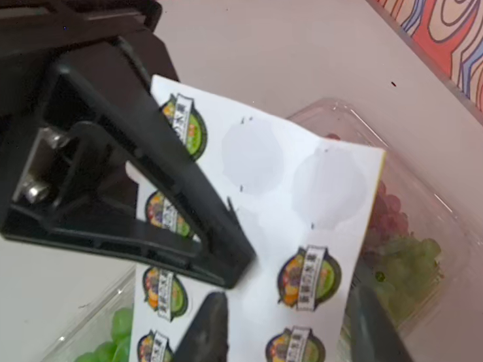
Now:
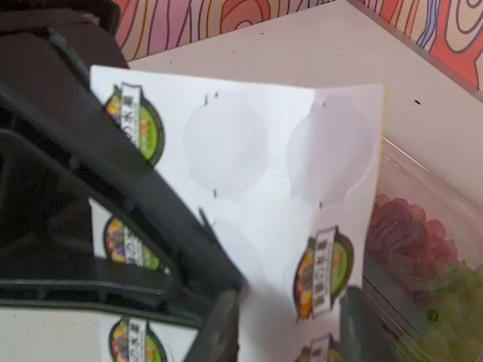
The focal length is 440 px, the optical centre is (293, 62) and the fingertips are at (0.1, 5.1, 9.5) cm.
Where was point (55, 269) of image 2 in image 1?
[109, 226]
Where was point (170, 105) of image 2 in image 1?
[213, 117]
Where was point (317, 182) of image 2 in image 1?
[314, 207]
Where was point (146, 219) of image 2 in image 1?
[187, 200]
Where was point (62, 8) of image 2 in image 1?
[122, 12]
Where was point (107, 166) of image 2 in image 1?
[163, 158]
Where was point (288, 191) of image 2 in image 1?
[290, 206]
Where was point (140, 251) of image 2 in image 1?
[174, 220]
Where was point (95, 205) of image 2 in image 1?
[147, 183]
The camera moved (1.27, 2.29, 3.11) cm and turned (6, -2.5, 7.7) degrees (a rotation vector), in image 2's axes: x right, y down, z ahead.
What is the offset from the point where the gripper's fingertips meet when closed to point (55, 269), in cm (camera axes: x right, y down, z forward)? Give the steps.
In image 1: (109, 226)
Lens distortion: small
Without the rotation = (109, 226) rotated by (-6, 2.5, -7.7) degrees = (150, 301)
Disparity in x = 150 − 55 = 95 px
Pixels from centre = 150 − 293 = -143 px
Depth = (focal length × move right − pixels from centre × move ahead) / disparity = (440 × 1.27 − (-143) × 3.11) / 95 = (558.8 − (-444.73)) / 95 = 1003.53 / 95 = 10.6 cm
Right of the camera ≈ -5.8 cm
Down from the camera ≈ 4.6 cm
Offset = (right, down, depth) − fingertips = (-5.8, 4.6, 10.6) − (0.1, 5.1, 9.5) = (-5.9, -0.5, 1.1) cm
Between the fingers? no
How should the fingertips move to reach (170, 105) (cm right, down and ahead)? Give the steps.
In image 1: (213, 117)
Lens distortion: small
Without the rotation = (213, 117) rotated by (-6, 2.5, -7.7) degrees = (243, 173)
Disparity in x = 243 − 170 = 73 px
Pixels from centre = 243 − 293 = -50 px
Depth = (focal length × move right − pixels from centre × move ahead) / disparity = (440 × 1.27 − (-50) × 3.11) / 73 = (558.8 − (-155.5)) / 73 = 714.3 / 73 = 9.8 cm
Right of the camera = (x − centre x) × depth / focal length = (170 − 293) × 9.8 / 440 = -2.7 cm
Down from the camera = (y − centre y) × depth / focal length = (105 − 62) × 9.8 / 440 = 1.0 cm
Offset = (right, down, depth) − fingertips = (-2.7, 1.0, 9.8) − (0.1, 5.1, 9.5) = (-2.8, -4.1, 0.3) cm
Between the fingers? no
